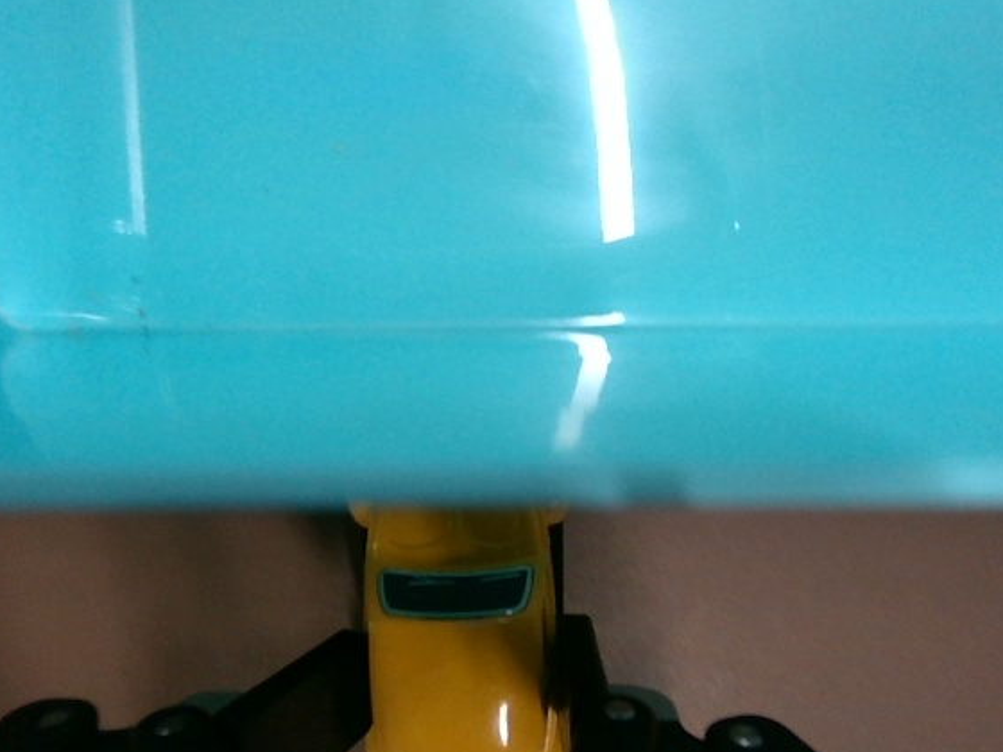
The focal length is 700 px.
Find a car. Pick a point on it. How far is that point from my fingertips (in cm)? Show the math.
Where the fingertips would meet: at (459, 676), depth: about 16.4 cm
Car: at (457, 729), depth: about 12.4 cm
Forward = object depth - fingertip depth = 12.4 - 16.4 = -4.0 cm
Right of the fingertips: about 0.2 cm
Down from the fingertips: about -0.6 cm
Total distance = sqrt(forward^2 + right^2 + down^2) = sqrt((-4.0)^2 + 0.2^2 + (-0.6)^2) = 4.0 cm
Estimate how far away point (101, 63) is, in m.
0.153
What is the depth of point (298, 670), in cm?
13.2
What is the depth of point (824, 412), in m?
0.152
